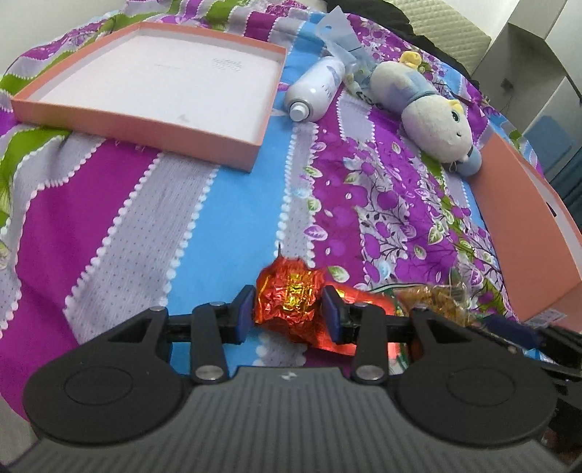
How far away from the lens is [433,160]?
1.384 ft

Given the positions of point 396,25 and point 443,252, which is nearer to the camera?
point 443,252

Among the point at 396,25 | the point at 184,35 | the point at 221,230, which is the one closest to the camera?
the point at 221,230

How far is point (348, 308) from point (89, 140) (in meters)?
0.27

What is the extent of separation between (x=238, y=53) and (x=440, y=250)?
465mm

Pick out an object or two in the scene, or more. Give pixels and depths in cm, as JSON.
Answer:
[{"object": "plush toy", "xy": [433, 113], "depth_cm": 36.9}, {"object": "white spray bottle", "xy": [317, 89], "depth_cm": 31.8}, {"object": "shallow pink box lid", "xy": [153, 87], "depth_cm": 28.3}, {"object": "crinkled red foil snack packet", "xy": [289, 297], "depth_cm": 14.6}]

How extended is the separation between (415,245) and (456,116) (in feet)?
0.89

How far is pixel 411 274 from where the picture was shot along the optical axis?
0.25 m

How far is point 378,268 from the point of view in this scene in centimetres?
23.1

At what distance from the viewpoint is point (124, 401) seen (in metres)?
0.04

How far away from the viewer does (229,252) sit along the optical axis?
18.8 centimetres

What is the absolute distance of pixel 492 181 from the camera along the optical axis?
381 mm

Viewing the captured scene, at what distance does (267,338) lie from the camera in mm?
162

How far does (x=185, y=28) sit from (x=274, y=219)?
47.0 cm

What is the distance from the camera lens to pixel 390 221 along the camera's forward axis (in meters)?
0.28

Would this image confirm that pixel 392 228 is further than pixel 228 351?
Yes

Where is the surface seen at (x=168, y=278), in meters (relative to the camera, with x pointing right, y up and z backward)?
(-0.078, -0.032, -0.160)

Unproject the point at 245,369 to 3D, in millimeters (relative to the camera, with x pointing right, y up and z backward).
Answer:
(-11, -35, -61)
